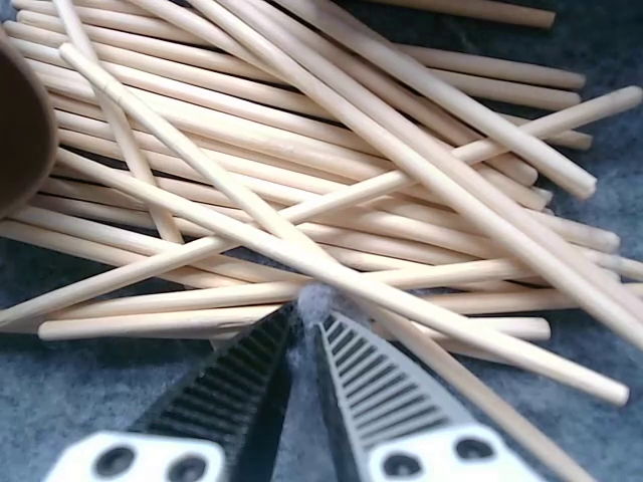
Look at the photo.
Which of these is closer to the viewer: pixel (x=402, y=377) or pixel (x=22, y=331)?
A. pixel (x=22, y=331) B. pixel (x=402, y=377)
Answer: B. pixel (x=402, y=377)
Which is at a greater distance from the camera, pixel (x=358, y=344) or the chopsticks at (x=331, y=170)?
A. pixel (x=358, y=344) B. the chopsticks at (x=331, y=170)
Answer: B. the chopsticks at (x=331, y=170)
Of the two, pixel (x=39, y=384) and pixel (x=437, y=216), which one is farther back?
A. pixel (x=437, y=216) B. pixel (x=39, y=384)
Answer: B. pixel (x=39, y=384)
Which is the more faraway one, pixel (x=256, y=378) or pixel (x=269, y=201)?
A. pixel (x=256, y=378) B. pixel (x=269, y=201)
Answer: B. pixel (x=269, y=201)
If I drew a straight line from pixel (x=256, y=378) to the chopsticks at (x=331, y=170), how long would it be?
A. 4 centimeters B. 10 centimeters C. 6 centimeters
Answer: C. 6 centimeters
